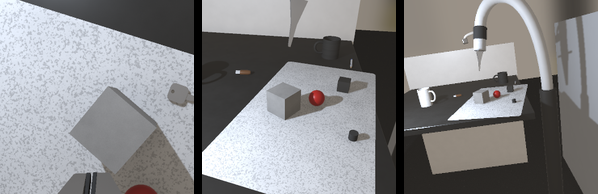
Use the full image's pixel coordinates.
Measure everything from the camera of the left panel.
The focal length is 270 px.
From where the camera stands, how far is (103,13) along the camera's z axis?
31.5cm

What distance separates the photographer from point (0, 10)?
0.343 m

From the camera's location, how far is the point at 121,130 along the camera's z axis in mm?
250

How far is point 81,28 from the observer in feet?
1.051

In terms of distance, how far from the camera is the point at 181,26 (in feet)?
0.972

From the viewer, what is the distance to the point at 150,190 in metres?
0.275

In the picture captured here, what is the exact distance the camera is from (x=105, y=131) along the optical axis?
0.830ft

